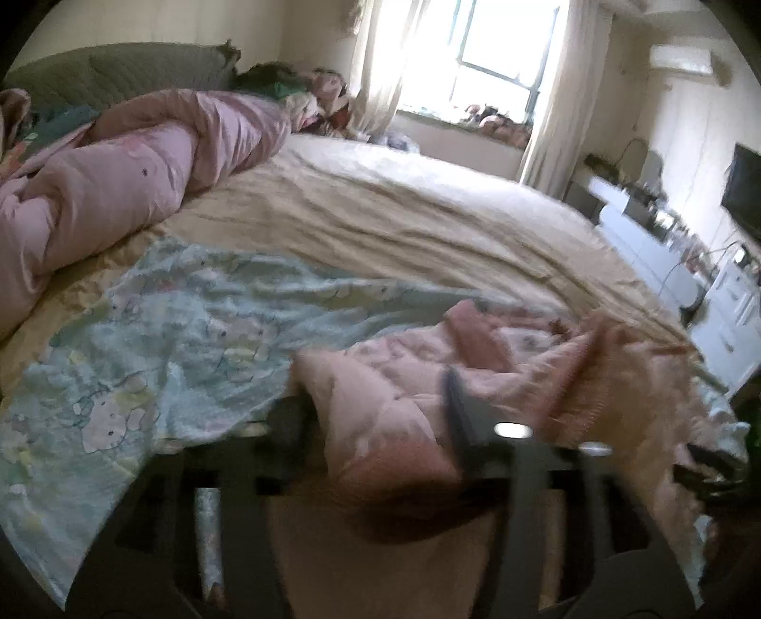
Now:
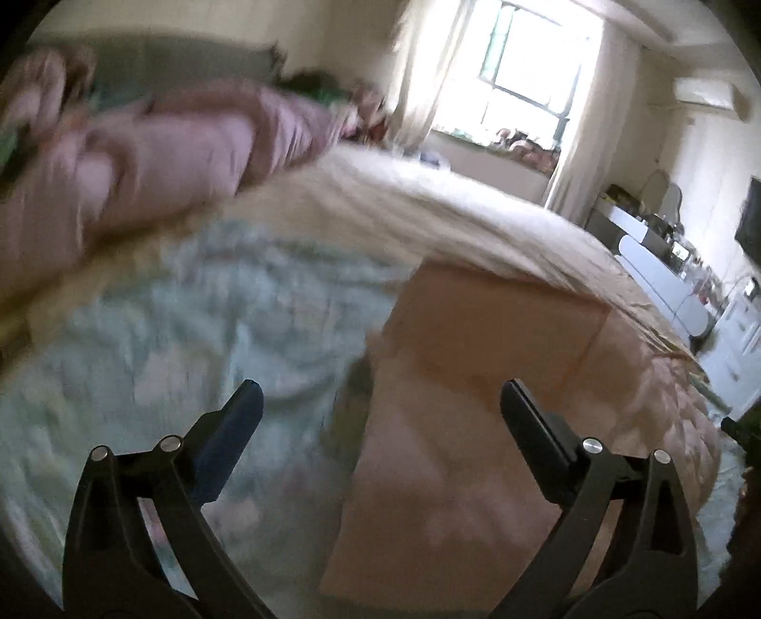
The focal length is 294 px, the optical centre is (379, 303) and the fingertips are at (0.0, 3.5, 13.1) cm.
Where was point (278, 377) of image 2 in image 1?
[208, 415]
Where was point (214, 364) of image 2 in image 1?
[149, 406]
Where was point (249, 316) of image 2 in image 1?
[181, 350]
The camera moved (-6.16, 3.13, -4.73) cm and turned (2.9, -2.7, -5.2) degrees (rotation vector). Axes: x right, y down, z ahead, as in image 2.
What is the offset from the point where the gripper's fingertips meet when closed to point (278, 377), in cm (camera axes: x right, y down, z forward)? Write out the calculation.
Same point in image 1: (208, 415)
Lens distortion: too large to triangulate
Depth by eye ~ 28.1 cm
Right of the camera ~ -10.3 cm
Down from the camera ~ 7.6 cm
From the fingertips = (right, down, depth) - fingertips = (-10.3, 7.6, 28.1) - (0.0, 3.5, 13.1) = (-10.3, 4.1, 15.0) cm
Between the fingers? no
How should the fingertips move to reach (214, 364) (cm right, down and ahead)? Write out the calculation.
Same point in image 1: (149, 406)
Lens distortion: too large to triangulate
Depth by eye ~ 27.0 cm
Right of the camera ~ -17.4 cm
Down from the camera ~ 6.3 cm
From the fingertips = (right, down, depth) - fingertips = (-17.4, 6.3, 27.0) - (0.0, 3.5, 13.1) = (-17.4, 2.8, 13.9) cm
Between the fingers? no
